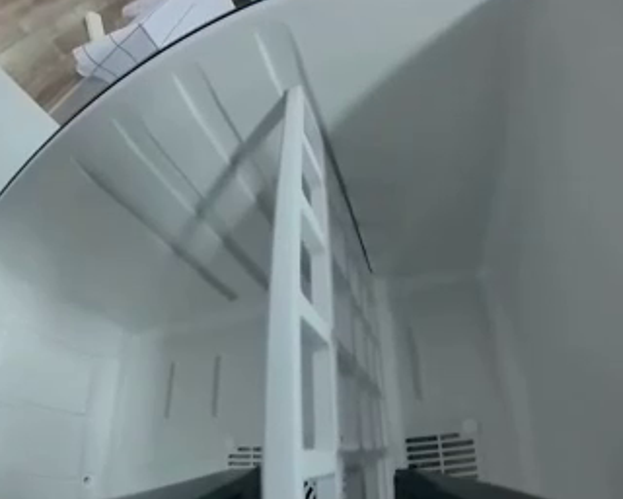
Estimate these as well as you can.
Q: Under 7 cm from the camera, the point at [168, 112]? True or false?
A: False.
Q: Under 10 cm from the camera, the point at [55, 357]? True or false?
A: False.
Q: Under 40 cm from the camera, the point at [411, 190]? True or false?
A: True.
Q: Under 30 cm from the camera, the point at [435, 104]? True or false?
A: True.
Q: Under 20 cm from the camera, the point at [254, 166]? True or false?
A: True.
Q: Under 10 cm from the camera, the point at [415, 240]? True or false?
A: False.
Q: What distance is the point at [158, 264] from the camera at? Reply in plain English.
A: 22.2 cm, roughly.
